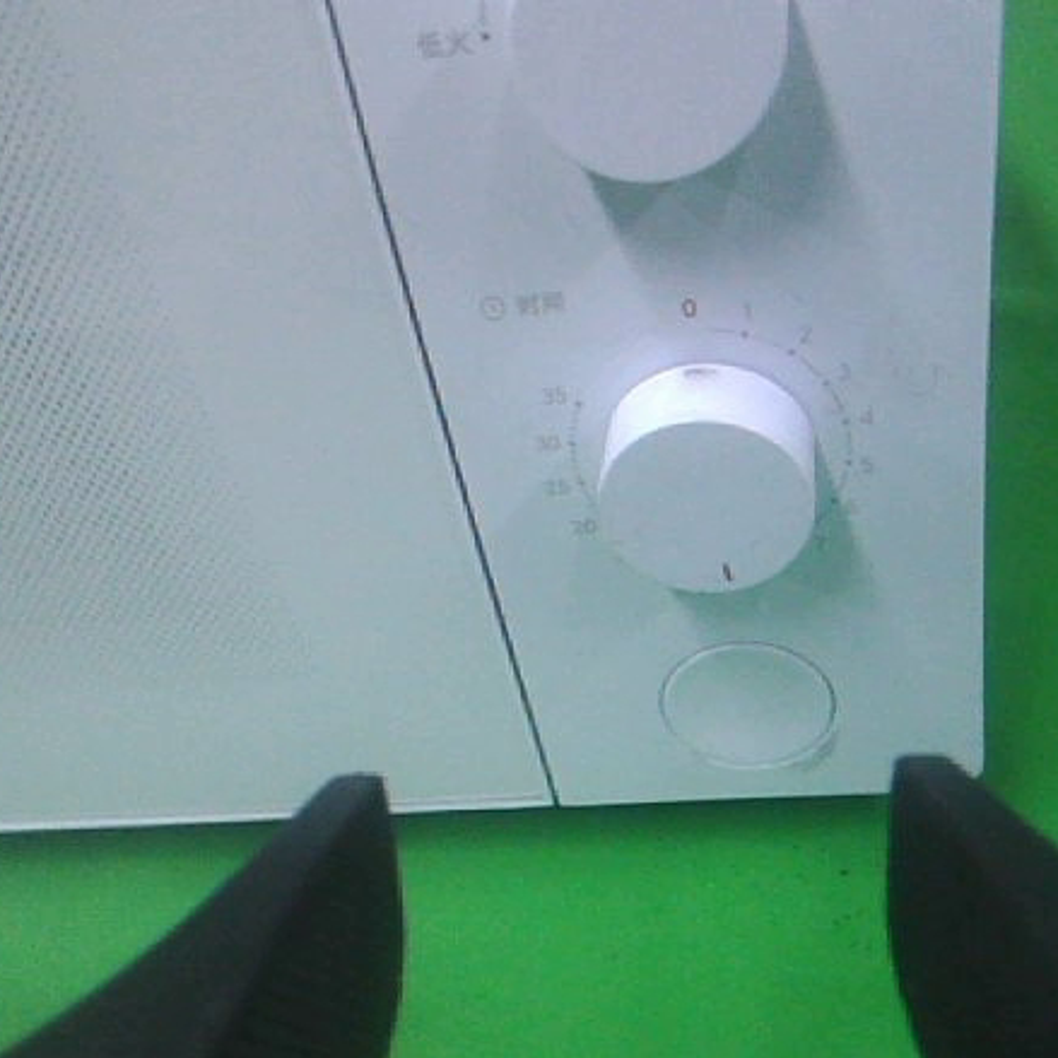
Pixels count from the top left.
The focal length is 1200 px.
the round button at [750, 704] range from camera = 25cm
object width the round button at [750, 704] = 4cm
